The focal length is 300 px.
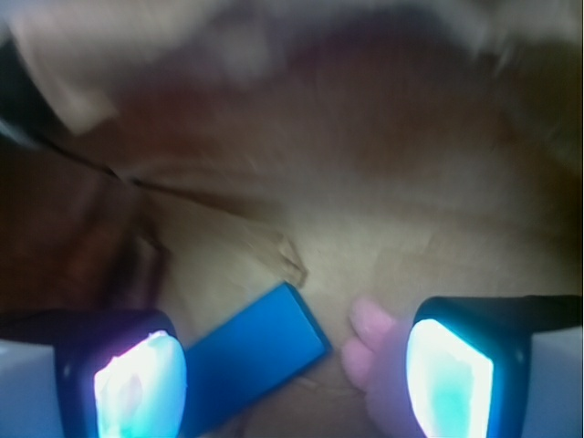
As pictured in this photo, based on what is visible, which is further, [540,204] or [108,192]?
[108,192]

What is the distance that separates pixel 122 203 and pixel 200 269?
0.178 ft

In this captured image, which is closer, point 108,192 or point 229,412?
point 229,412

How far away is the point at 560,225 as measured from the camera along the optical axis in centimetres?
10.8

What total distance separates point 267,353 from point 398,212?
78 mm

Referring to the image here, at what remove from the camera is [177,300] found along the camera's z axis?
5.30 inches

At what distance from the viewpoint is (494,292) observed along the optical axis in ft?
0.374

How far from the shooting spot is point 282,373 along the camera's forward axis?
0.343 ft

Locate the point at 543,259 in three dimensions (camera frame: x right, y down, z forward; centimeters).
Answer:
(10.8, 1.5, 11.3)

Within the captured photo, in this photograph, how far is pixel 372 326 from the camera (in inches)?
4.32

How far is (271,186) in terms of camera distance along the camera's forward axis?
13.7 cm

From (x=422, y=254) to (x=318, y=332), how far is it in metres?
0.055

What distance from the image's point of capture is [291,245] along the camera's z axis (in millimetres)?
134

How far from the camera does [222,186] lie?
14.2 cm

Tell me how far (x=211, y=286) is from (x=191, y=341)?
25mm

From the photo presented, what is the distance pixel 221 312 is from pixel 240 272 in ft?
0.063

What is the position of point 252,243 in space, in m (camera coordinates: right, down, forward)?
(-0.011, 0.009, 0.136)

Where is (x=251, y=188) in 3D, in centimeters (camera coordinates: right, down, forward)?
(-1.2, -1.6, 13.9)

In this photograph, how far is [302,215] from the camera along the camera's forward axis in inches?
5.33

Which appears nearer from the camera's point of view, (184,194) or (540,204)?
(540,204)
